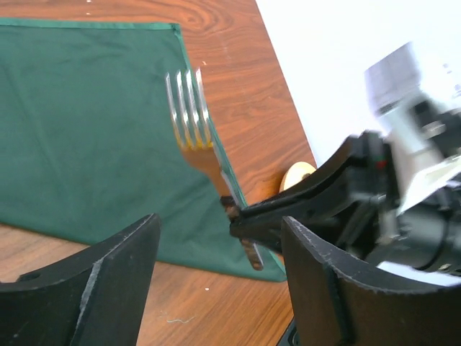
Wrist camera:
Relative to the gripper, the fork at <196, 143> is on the left.
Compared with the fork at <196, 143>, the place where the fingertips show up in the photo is lower.
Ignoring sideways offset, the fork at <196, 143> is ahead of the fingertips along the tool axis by 2 inches.
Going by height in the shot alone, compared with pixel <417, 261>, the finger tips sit higher.
